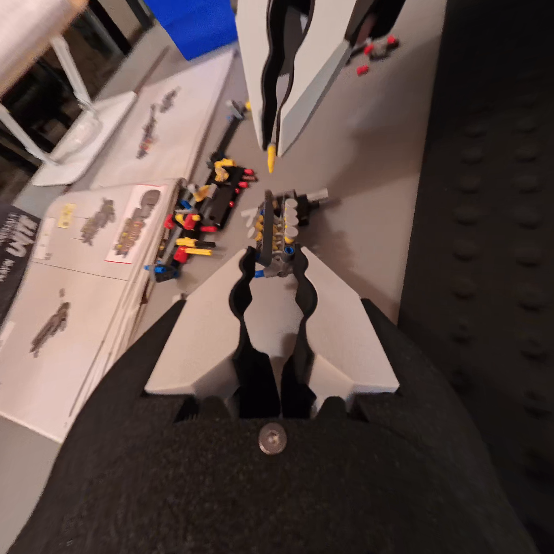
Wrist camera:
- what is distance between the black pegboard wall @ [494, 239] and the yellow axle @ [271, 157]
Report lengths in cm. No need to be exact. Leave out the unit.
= 13
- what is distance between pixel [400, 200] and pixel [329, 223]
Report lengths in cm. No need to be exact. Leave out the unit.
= 5
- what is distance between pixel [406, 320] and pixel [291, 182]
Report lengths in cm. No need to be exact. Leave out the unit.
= 15
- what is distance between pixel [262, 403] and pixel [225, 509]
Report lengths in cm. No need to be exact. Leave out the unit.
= 11
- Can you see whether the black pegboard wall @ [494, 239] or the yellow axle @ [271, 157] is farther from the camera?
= yellow axle
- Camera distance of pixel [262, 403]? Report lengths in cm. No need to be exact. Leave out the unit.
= 15
